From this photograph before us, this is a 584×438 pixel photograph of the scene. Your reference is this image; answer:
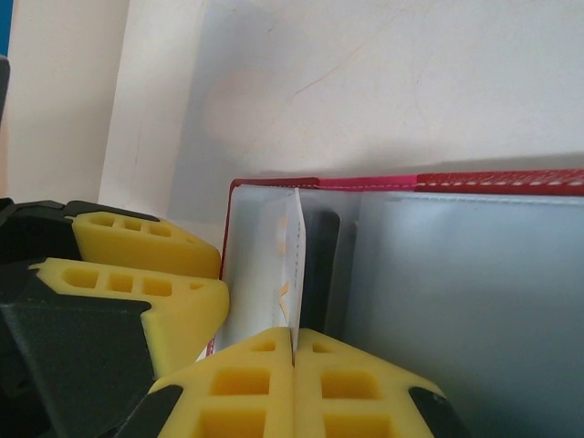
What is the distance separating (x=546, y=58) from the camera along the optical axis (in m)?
0.072

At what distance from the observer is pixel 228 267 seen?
158mm

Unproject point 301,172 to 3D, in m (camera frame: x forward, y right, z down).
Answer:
(0.134, 0.004, -0.017)

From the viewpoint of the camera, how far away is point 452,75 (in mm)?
88

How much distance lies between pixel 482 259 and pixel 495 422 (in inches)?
1.27

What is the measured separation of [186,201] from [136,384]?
132 mm

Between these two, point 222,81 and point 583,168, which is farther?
point 222,81

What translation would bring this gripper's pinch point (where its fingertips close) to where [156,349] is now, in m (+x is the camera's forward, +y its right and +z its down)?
(0.017, -0.043, 0.007)

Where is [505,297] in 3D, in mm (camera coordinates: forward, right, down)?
(72, 44, 16)

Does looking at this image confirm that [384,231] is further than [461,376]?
Yes

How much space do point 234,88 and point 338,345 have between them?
0.493 ft

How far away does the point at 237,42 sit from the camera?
19.1 cm

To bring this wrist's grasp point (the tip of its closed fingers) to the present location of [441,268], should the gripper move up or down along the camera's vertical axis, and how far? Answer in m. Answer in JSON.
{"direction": "up", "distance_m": 0.022}

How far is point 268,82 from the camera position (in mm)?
161

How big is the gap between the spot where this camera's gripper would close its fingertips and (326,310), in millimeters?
17

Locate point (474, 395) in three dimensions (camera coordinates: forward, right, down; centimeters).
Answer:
(7.4, 3.9, 3.7)

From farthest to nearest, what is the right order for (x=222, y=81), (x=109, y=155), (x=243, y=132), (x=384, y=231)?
(x=109, y=155) → (x=222, y=81) → (x=243, y=132) → (x=384, y=231)

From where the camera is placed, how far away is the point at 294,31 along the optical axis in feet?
0.487

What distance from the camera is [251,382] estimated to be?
0.238 ft

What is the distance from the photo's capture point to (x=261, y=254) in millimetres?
134

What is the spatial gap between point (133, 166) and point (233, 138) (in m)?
0.217

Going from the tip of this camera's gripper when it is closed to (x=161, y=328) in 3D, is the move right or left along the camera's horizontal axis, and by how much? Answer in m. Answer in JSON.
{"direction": "left", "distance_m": 0.041}

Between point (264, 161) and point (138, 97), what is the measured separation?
285 millimetres

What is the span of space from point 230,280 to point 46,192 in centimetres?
51.5

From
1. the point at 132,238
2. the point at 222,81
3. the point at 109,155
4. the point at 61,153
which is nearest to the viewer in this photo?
the point at 132,238

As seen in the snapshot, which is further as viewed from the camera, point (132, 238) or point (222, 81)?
point (222, 81)

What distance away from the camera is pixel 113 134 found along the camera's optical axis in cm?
47.7
